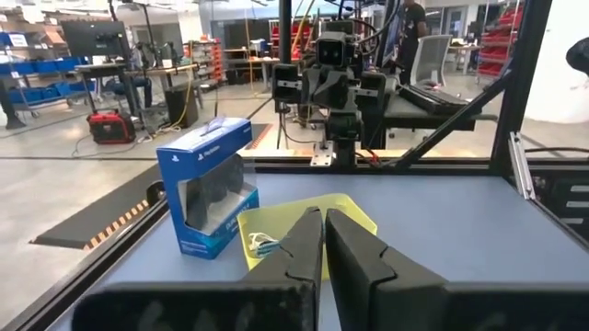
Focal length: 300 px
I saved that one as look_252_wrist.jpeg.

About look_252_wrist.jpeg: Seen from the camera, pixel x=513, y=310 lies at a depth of 0.04 m.
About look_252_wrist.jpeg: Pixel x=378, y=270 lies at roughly 0.06 m from the camera.
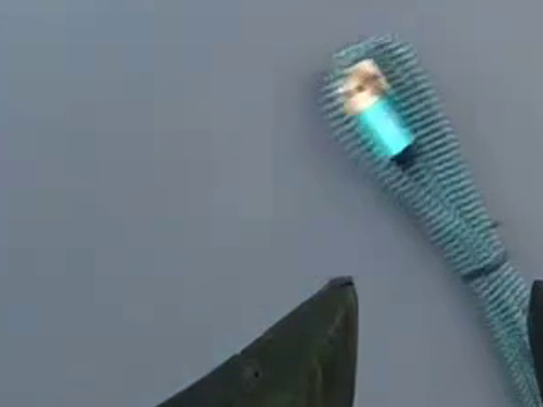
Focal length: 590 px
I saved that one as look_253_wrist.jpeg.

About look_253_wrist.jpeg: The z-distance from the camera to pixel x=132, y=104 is 0.17 m.
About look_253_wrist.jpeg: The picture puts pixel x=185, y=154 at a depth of 0.17 m.
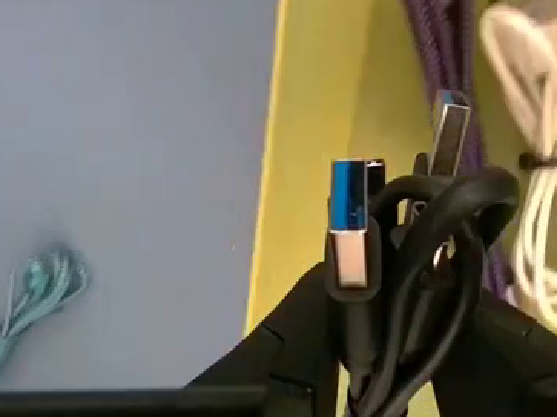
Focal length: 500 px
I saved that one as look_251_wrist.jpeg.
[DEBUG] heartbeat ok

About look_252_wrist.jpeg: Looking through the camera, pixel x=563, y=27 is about 3.41 m away.
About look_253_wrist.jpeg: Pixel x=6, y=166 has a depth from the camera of 0.16 m.
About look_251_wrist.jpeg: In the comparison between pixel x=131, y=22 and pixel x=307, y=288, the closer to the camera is pixel x=307, y=288.
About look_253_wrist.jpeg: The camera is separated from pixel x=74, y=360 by 0.17 m.
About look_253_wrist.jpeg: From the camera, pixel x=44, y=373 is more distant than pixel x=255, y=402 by 0.10 m.
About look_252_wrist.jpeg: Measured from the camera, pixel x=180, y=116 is 4.58 m away.
